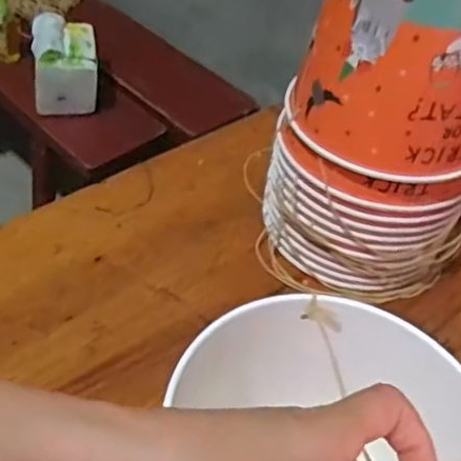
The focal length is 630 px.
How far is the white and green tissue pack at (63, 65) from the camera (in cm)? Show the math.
Edge pixels: (55, 13), (55, 117)
Physical size ≈ 16.4 cm
Apparent size = 117 − 13 = 104 px
Depth = focal length × physical size / apparent size = 630 × 16.4 / 104 = 99.3 cm
